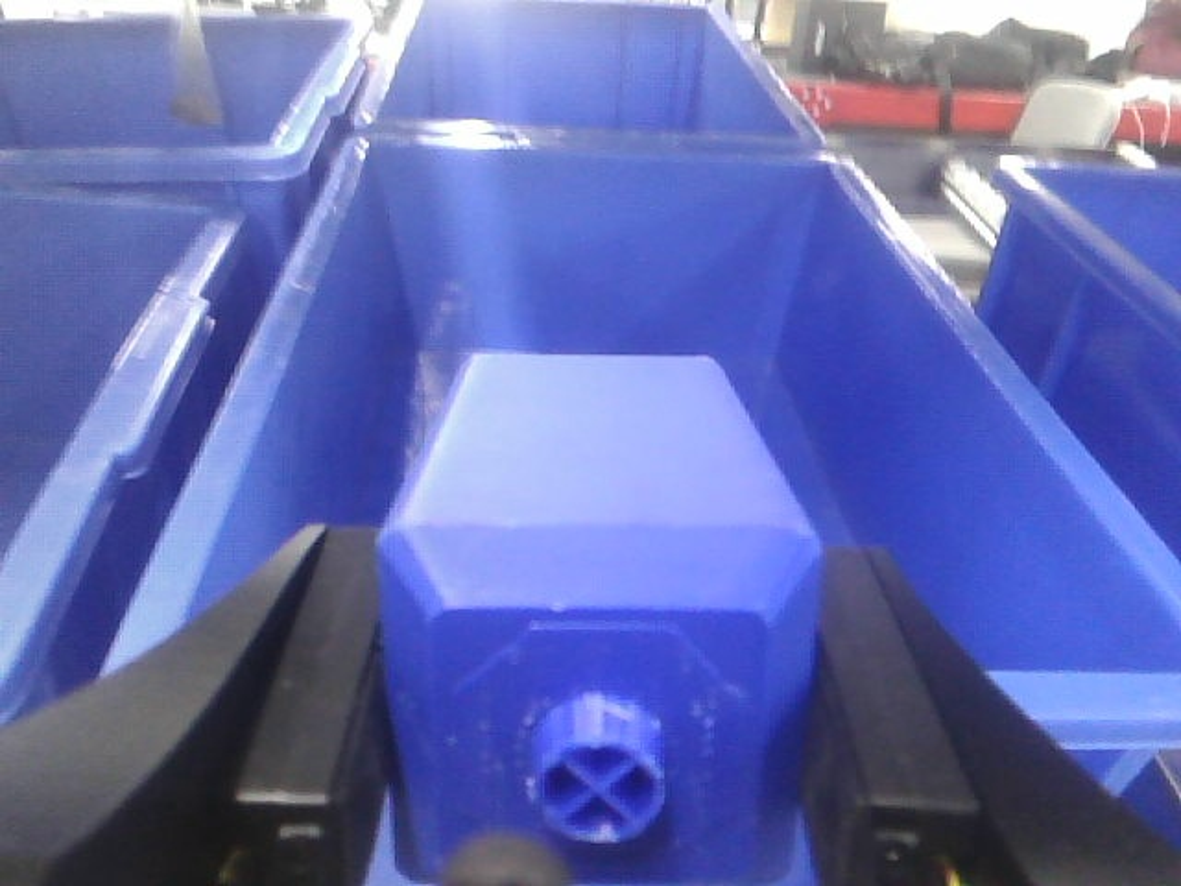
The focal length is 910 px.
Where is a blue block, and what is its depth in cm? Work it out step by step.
Pixel: (600, 545)
Edge pixels: (384, 612), (814, 623)
Span in pixels = sqrt((814 - 384)**2 + (623 - 612)**2) = 430 px
Real span ~ 4.0 cm
Distance from the camera = focal length * real span / span in pixels = 910 * 4.0 / 430 = 8.5 cm
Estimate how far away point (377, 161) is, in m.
0.624
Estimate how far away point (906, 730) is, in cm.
7.7
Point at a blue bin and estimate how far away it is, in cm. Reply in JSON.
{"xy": [530, 63], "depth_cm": 103.7}
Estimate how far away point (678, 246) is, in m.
0.674
